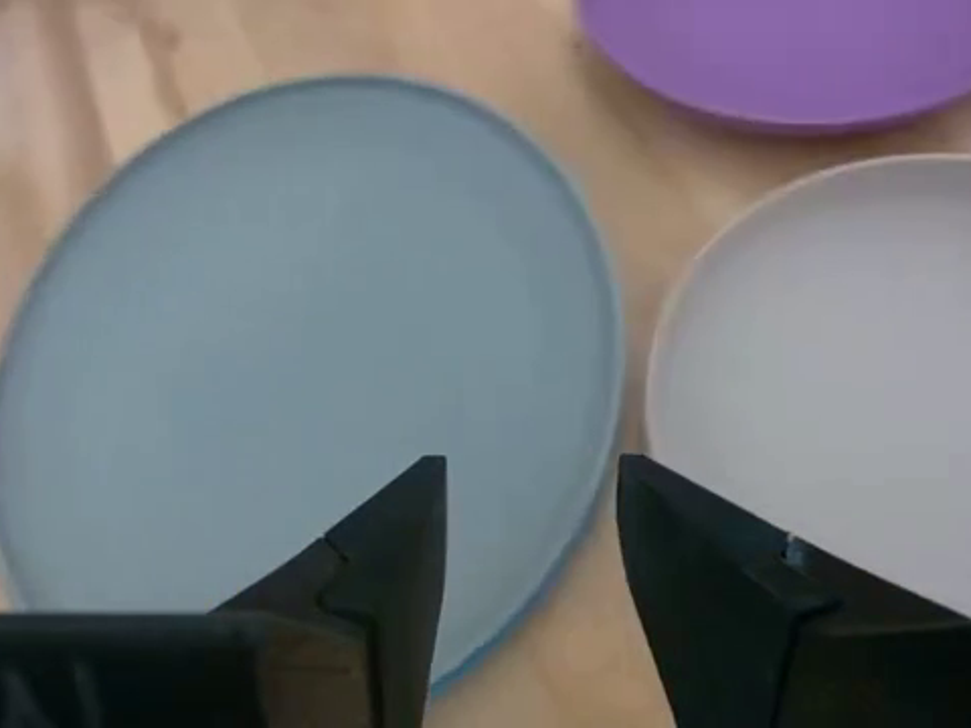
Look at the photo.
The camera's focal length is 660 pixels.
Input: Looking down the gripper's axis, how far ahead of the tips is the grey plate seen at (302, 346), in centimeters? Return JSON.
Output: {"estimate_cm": 16.5}
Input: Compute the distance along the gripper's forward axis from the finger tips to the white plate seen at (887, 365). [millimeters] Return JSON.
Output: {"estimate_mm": 118}
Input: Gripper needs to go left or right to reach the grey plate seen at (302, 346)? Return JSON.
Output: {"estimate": "left"}
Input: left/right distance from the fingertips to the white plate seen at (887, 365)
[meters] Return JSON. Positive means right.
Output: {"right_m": 0.136}
